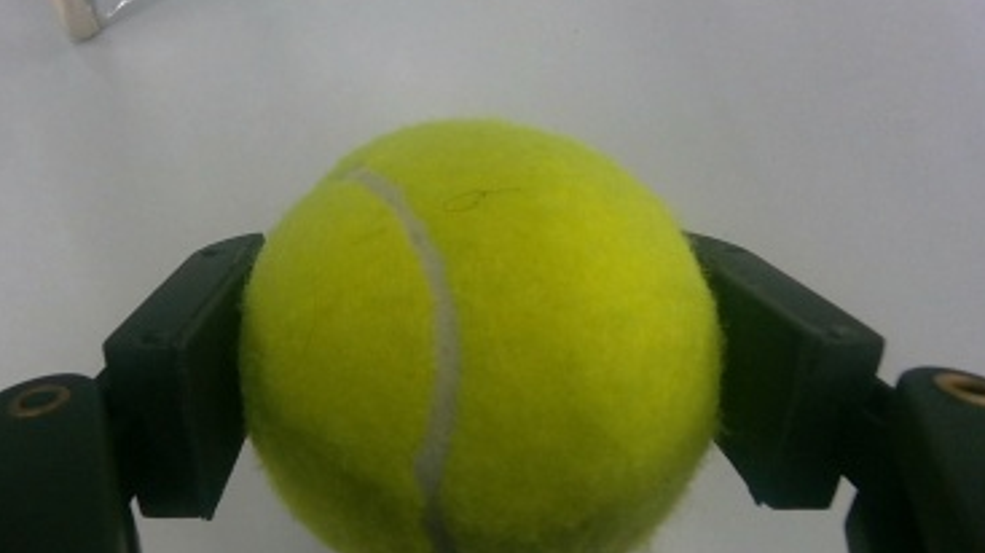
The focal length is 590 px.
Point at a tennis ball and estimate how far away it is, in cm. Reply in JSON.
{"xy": [481, 339], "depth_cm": 6.6}
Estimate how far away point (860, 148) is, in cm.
17.7
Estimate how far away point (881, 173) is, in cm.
17.6
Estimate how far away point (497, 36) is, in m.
0.191
